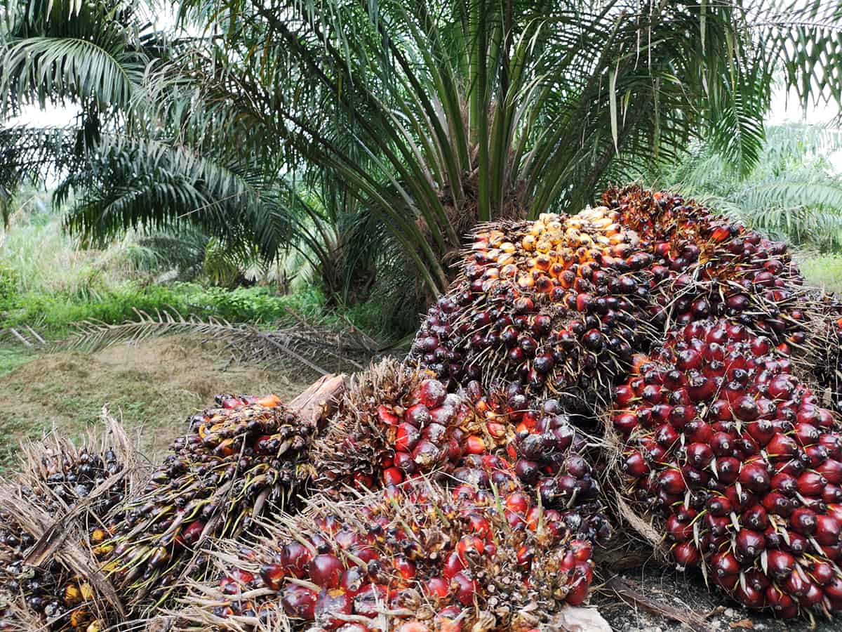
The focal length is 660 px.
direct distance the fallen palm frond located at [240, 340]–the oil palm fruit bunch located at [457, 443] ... 298.2 cm
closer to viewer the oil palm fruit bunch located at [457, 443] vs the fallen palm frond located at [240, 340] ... The oil palm fruit bunch
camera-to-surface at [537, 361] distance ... 112.6 cm
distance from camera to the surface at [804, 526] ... 89.5 cm
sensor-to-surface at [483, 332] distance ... 123.4 cm
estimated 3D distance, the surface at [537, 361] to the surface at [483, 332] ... 14.4 cm
